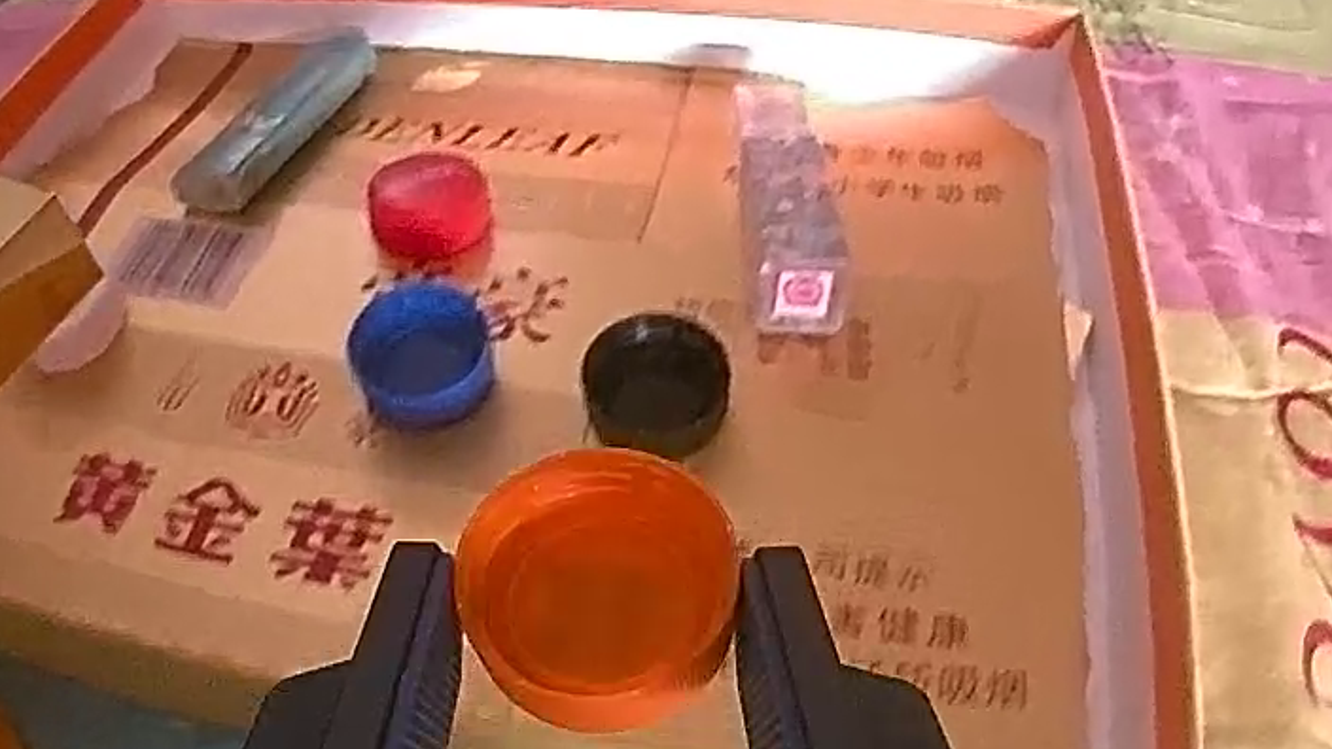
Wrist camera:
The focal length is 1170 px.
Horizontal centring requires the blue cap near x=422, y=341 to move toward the right.
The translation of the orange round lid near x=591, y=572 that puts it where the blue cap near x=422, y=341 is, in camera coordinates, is 1.5 in left, 0.7 in up and 4.8 in forward.
